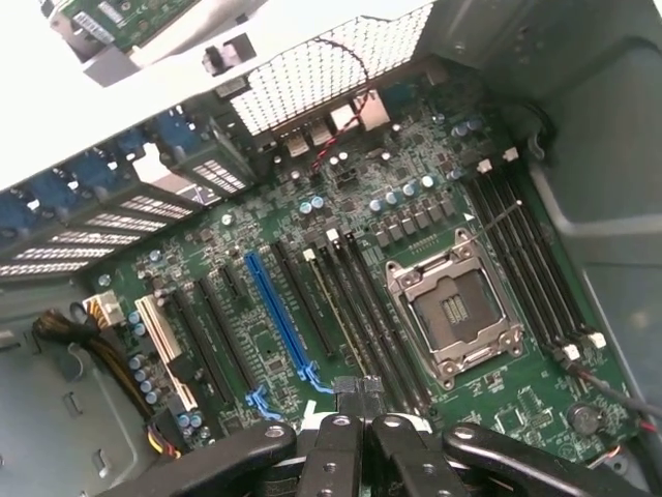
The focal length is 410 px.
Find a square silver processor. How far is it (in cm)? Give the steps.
Pixel: (451, 299)
Opposite edges: (430, 257), (479, 362)
Apparent size = √((479 − 430)² + (362 − 257)²) = 116 px
Actual size ≈ 8.4 cm
Depth = focal length × actual size ÷ apparent size = 410 × 8.4 ÷ 116 = 29.7 cm
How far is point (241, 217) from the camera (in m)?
0.297
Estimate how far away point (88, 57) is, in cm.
27.9
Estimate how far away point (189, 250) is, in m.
0.297
